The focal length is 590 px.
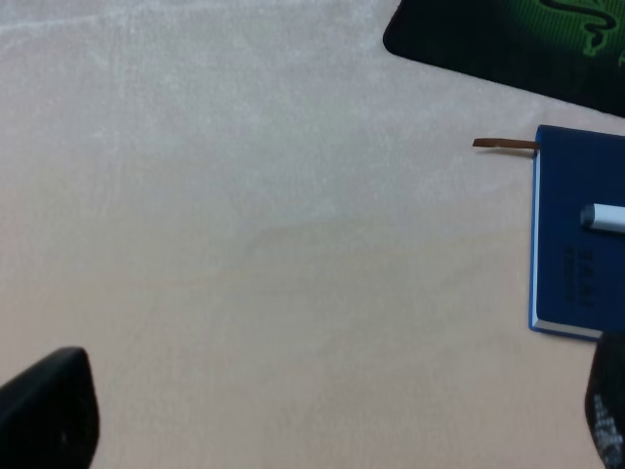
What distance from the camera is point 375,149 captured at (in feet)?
1.414

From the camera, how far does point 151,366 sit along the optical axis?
355 mm

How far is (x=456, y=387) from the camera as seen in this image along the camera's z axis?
13.53 inches

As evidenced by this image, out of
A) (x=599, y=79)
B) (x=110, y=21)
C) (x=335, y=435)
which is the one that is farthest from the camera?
(x=110, y=21)

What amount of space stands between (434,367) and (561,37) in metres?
0.298

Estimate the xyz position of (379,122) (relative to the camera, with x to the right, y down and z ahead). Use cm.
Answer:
(5.1, -8.1, 44.3)

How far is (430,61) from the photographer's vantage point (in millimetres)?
473

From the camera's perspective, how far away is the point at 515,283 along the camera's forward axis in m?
0.375

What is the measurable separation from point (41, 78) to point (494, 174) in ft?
1.166

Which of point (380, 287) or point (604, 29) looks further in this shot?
point (604, 29)

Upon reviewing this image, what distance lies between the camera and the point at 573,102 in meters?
0.448

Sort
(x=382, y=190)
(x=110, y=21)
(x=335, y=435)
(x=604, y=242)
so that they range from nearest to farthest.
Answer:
(x=335, y=435), (x=604, y=242), (x=382, y=190), (x=110, y=21)

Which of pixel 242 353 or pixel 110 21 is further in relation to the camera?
pixel 110 21

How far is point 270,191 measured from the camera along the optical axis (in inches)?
16.35

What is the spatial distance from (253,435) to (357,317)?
0.092 m

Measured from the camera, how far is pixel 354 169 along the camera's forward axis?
42.2 centimetres

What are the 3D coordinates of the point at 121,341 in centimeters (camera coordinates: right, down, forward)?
(-11.5, 6.7, 36.3)

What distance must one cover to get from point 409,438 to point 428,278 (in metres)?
0.099

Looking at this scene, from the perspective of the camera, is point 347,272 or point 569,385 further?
point 347,272

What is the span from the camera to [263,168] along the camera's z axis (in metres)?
0.425

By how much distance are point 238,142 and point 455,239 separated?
6.73 inches

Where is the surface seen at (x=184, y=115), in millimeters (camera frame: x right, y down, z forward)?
(-97, -87, 451)

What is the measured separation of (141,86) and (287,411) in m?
0.278
